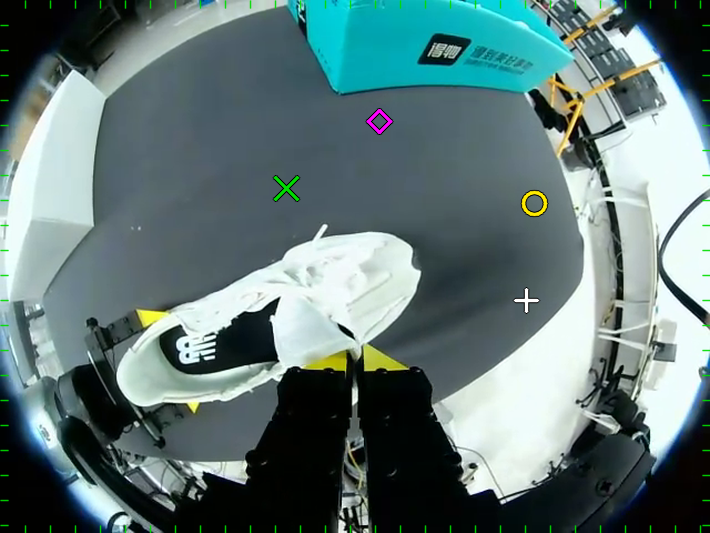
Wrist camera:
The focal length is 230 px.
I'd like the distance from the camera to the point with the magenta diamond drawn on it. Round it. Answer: about 24 cm
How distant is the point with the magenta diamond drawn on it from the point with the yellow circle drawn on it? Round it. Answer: about 26 cm
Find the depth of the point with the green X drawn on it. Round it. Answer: about 23 cm
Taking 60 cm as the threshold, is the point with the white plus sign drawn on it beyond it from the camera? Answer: no
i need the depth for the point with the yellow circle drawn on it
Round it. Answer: about 28 cm
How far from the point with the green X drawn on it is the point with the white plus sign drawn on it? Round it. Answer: about 35 cm
